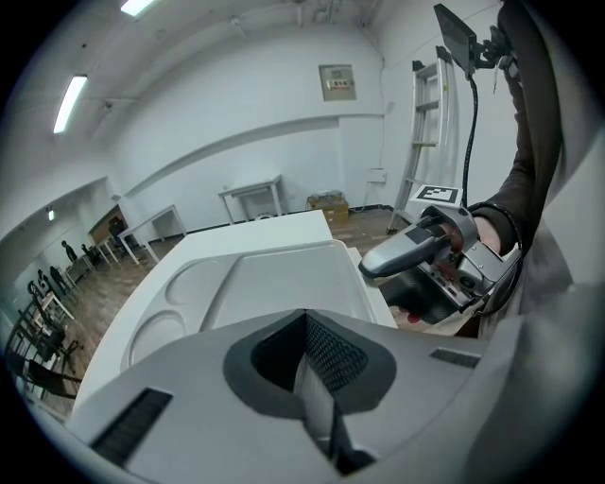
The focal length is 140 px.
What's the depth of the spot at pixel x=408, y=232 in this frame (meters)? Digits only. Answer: 0.14
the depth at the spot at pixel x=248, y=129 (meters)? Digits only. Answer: 1.63
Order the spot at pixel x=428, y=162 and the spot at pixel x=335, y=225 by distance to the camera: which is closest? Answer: spot at pixel x=428, y=162
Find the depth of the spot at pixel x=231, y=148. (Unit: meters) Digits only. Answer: 1.82
